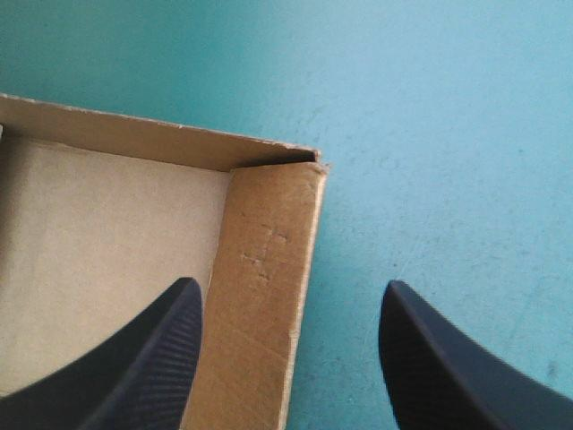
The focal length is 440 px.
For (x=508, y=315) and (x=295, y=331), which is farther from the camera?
(x=508, y=315)

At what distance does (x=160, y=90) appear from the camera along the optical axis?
1.051 ft

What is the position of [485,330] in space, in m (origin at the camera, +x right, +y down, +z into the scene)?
(0.131, 0.089, 0.293)

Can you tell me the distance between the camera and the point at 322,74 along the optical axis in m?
0.318

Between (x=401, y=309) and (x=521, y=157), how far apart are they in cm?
24.9

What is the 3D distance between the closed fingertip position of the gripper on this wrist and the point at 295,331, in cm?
6.3

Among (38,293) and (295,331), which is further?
(38,293)

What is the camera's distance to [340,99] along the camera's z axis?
31.5cm

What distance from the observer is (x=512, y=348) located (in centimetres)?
29.0

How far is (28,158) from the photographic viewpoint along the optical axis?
301 millimetres

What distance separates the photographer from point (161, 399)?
0.090 metres

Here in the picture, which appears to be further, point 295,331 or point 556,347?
point 556,347

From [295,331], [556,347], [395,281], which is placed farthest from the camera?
[556,347]

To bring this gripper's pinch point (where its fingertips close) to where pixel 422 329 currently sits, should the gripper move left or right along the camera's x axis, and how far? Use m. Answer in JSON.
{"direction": "right", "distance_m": 0.027}

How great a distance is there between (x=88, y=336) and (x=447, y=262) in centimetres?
23.9

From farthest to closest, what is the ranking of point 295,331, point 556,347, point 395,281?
point 556,347 > point 295,331 > point 395,281

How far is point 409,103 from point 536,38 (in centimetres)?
10.0

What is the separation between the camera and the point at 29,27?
331 millimetres

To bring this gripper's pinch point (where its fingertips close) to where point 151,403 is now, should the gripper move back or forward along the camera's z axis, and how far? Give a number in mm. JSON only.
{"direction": "back", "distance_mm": 39}

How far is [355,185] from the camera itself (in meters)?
0.307

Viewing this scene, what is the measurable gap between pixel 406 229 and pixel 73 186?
0.226 meters

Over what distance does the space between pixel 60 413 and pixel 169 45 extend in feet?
0.993

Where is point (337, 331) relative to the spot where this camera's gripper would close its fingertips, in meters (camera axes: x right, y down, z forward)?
(0.033, 0.059, 0.173)

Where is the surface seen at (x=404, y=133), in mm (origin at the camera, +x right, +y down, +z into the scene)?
(83, -42, 310)

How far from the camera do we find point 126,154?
11.59 inches

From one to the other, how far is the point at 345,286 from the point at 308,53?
167 mm

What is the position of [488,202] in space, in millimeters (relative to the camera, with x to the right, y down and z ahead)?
(138, 5, 303)
